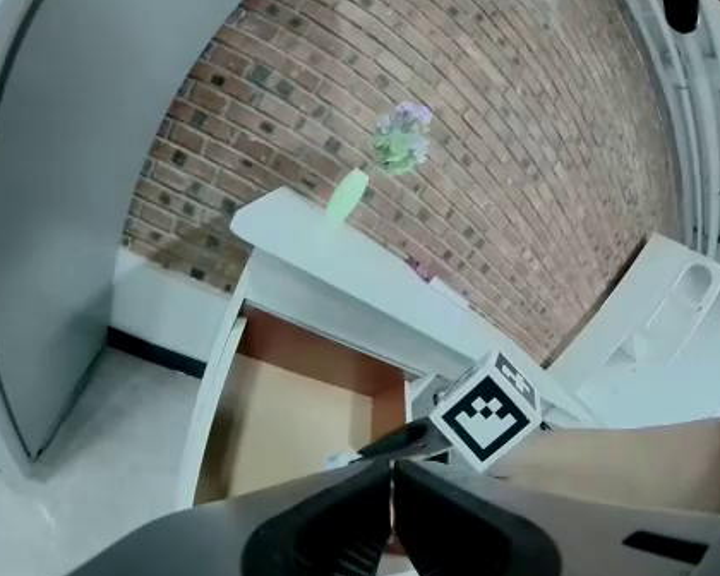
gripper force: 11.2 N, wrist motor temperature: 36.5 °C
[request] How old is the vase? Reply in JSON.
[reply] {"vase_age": null, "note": "can't tell from the photo"}
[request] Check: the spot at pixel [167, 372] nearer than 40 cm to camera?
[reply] No.
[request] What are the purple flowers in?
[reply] A pale green vase
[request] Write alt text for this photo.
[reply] A tilted wrist-camera view shows white furniture, a vase of flowers and a brick wall above a gripper.
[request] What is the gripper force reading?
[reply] The gripper force reading is 11.2 N.
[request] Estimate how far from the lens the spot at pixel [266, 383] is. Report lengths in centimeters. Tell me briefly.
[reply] Estimated at 39.5 cm.
